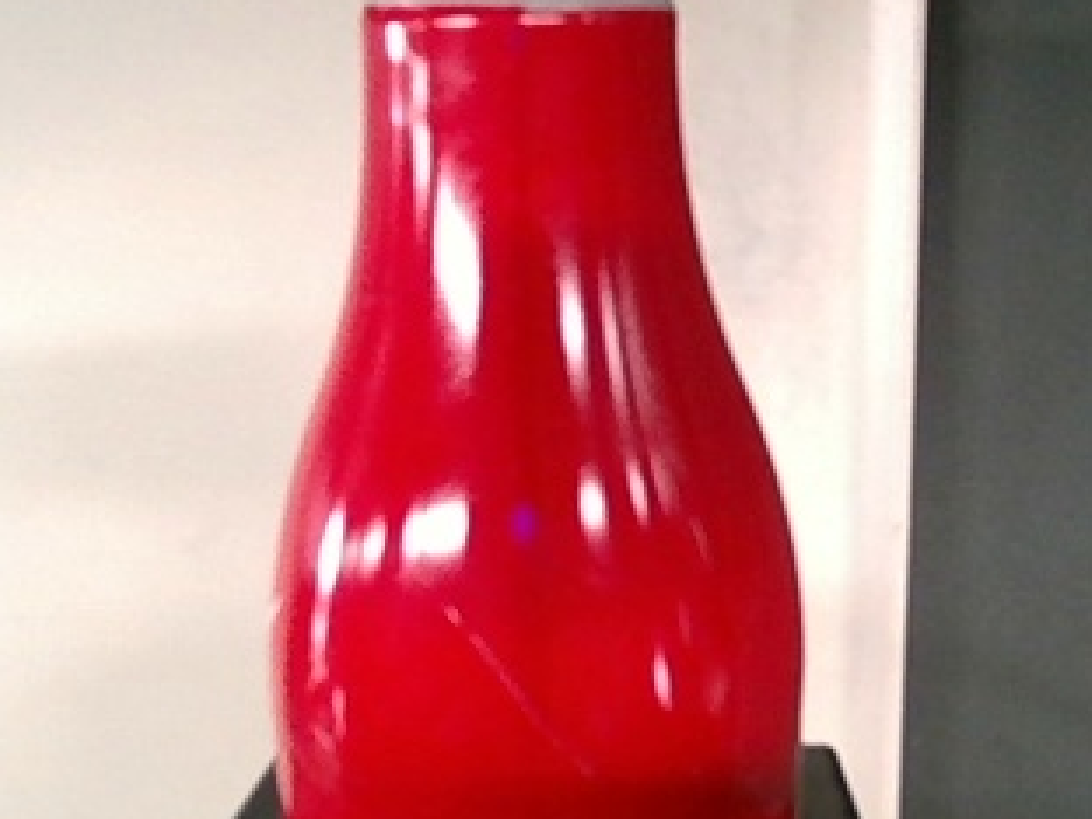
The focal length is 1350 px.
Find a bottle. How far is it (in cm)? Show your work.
Pixel: (533, 610)
Edges: (302, 456), (768, 456)
Size in the image = 768 - 302 = 466 px
Actual size ≈ 4.0 cm
Depth = focal length * actual size / size in the image = 1350 * 4.0 / 466 = 11.6 cm
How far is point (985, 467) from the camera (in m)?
0.26
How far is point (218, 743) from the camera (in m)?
0.29
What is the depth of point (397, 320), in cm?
10.8
